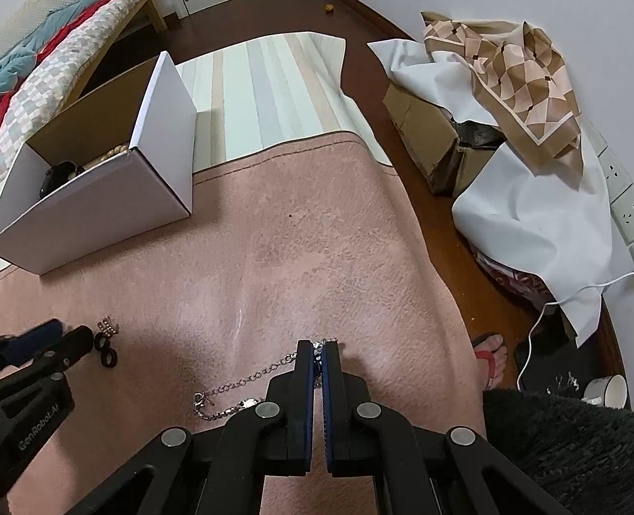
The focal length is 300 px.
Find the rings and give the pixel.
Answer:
[106,348]

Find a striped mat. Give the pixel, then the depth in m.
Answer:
(270, 86), 0.238 m

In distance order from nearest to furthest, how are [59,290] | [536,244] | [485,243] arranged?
[59,290]
[536,244]
[485,243]

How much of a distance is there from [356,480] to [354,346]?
7.1 centimetres

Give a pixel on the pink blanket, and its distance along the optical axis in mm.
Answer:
[319, 243], 171 mm

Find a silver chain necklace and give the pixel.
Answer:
(240, 383)

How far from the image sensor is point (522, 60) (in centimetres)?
39.0

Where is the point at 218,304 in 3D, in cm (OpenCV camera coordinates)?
(-5.5, 2.6, 16.2)

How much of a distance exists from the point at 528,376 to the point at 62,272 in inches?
29.21

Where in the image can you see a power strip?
(633, 214)

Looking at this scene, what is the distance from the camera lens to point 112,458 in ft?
0.42

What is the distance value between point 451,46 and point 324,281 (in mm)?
733

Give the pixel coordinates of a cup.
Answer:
(608,390)

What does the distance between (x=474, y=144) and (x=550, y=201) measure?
7.64 inches

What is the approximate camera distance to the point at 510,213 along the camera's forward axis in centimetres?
48.6

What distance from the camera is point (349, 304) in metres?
0.15

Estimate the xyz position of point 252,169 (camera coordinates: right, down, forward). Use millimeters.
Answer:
(-44, -60, 198)

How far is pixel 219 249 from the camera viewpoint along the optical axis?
176mm

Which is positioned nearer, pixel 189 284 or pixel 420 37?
pixel 189 284

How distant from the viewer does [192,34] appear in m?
1.28

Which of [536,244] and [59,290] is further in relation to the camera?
[536,244]

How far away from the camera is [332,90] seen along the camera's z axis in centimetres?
23.2

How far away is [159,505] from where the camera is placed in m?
0.04
